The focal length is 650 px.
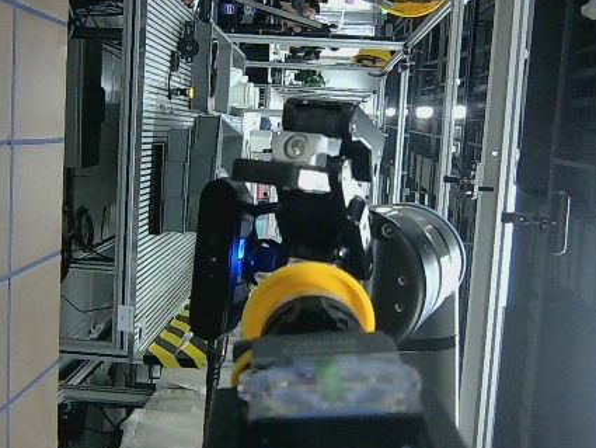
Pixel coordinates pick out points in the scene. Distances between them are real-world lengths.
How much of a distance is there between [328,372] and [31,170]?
1195 mm

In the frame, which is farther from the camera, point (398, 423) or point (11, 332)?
point (11, 332)

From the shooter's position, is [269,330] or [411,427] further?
[269,330]

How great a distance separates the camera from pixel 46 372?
1373mm

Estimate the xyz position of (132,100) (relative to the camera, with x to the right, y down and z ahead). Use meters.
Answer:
(-0.514, -0.383, 1.987)

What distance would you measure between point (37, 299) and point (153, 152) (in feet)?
3.105

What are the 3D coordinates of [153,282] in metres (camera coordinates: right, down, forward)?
(-0.514, 0.209, 2.311)

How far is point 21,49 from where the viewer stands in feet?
3.712

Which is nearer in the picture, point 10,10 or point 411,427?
point 411,427

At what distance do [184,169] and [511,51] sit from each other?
1.155m

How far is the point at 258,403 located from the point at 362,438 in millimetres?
21

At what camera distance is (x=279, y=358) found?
145mm

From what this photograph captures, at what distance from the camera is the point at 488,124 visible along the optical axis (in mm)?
1696

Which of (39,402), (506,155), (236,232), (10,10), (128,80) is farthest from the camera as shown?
(128,80)

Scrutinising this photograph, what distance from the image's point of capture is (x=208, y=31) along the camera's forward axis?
262.2cm

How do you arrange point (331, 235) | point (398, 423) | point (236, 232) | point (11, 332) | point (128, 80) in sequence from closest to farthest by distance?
1. point (398, 423)
2. point (331, 235)
3. point (236, 232)
4. point (11, 332)
5. point (128, 80)

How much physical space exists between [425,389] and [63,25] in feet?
4.388

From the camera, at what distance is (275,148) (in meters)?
0.198

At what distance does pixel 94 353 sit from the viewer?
6.768ft

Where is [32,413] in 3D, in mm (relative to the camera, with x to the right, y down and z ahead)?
(-536, 382, 1315)

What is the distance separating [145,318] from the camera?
2208mm

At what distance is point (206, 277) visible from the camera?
13.61 inches

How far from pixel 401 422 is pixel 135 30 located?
6.545ft
